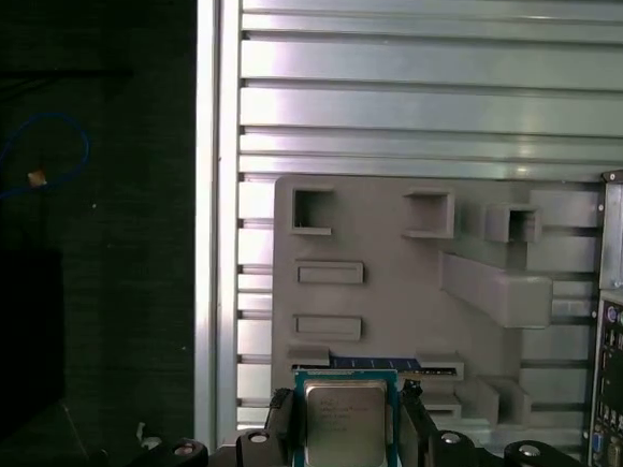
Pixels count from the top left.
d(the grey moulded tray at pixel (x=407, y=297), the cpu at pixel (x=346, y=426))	23 cm.
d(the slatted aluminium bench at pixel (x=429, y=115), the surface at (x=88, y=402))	131 cm.
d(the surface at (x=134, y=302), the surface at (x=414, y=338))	106 cm.
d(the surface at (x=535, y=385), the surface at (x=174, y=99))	113 cm.
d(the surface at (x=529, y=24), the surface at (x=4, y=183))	137 cm.
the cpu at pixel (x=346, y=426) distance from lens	15 cm.
